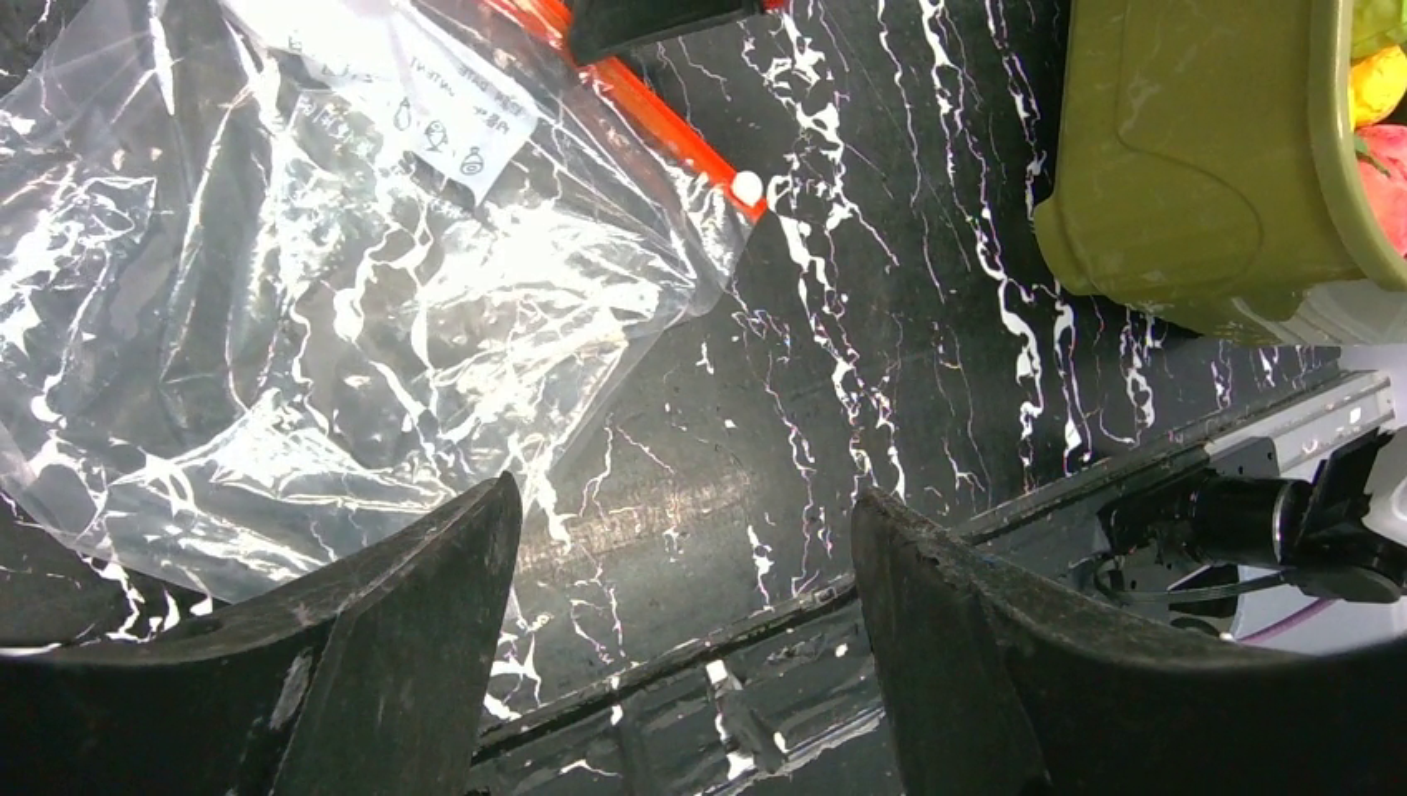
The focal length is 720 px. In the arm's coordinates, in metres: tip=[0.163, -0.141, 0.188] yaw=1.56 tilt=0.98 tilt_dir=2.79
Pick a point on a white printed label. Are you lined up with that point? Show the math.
White printed label: pixel (447, 106)
Going straight down, the gripper lands at: (504, 455)
Gap right in the image ≈ -0.026 m
Gap up in the image ≈ 0.150 m
Image right, in the arm's axes = (cos(yaw), sin(yaw)) = (cos(1.56), sin(1.56)) = (0.011, 1.000)
Image up, in the arm's axes = (-sin(yaw), cos(yaw)) = (-1.000, 0.011)
Move = gap right · image right + gap up · image up = -0.026 · (0.011, 1.000) + 0.150 · (-1.000, 0.011) = (-0.150, -0.024) m
Target = tip + move = (0.163, -0.141) + (-0.150, -0.024) = (0.013, -0.165) m
Length of the move = √((-0.150)² + (-0.024)²) = 0.152 m
Lined up (within 0.02 m)? 0.152 ≥ 0.02, so no
